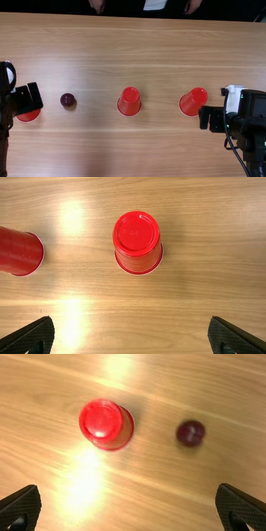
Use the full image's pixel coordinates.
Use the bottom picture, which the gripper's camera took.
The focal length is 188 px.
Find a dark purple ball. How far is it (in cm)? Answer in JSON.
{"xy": [191, 434], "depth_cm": 32.1}
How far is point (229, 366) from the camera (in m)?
0.37
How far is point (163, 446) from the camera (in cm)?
36.7
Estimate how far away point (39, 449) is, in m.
0.38
